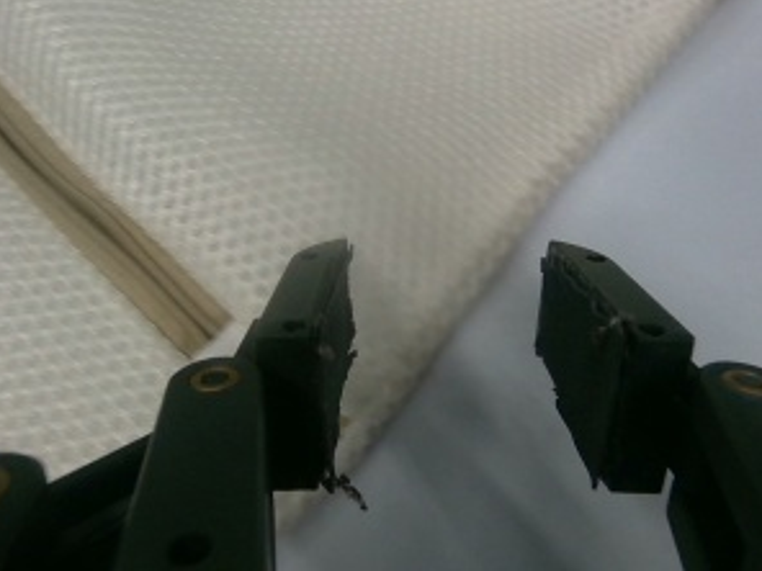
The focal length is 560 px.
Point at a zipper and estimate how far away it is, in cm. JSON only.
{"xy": [37, 158], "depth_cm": 14.1}
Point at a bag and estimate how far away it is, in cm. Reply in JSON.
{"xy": [297, 109], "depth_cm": 15.0}
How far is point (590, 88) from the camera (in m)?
0.157
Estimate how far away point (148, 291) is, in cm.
12.8
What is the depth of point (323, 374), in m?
0.073
